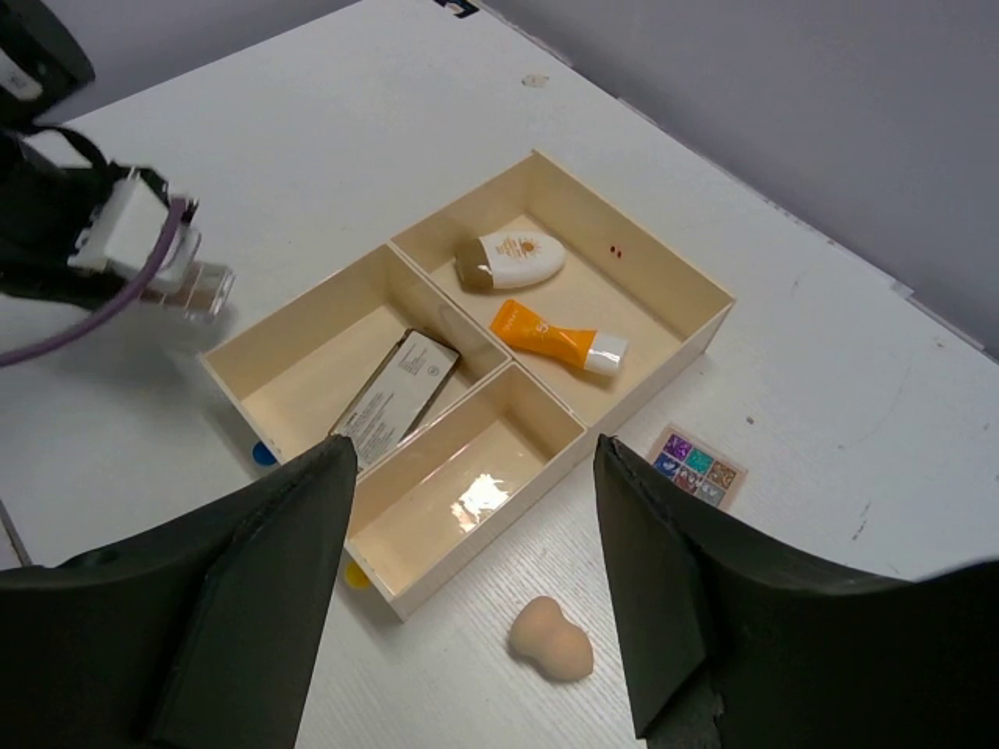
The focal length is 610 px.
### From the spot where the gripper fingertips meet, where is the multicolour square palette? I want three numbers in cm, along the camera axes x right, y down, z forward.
[15.8, 4.9, 31.9]

